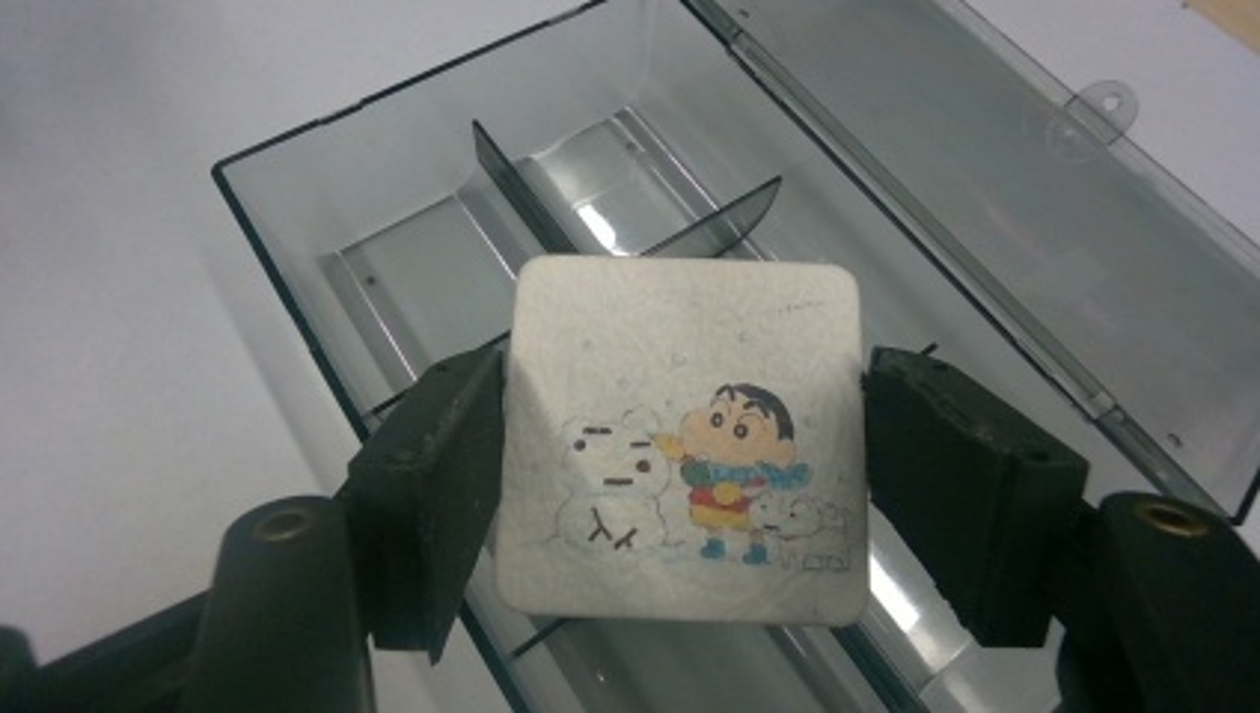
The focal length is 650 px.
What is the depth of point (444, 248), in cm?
18.7
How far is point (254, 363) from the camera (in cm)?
17.1
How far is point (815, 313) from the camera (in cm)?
9.9
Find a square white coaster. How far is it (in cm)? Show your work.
Position in the image: (684, 506)
Edge pixels: (680, 619), (691, 260)
Size in the image = √((691 − 680)² + (619 − 260)²) = 359 px
Real size ≈ 5.4 cm
Distance = focal length × real size / size in the image = 650 × 5.4 / 359 = 9.8 cm
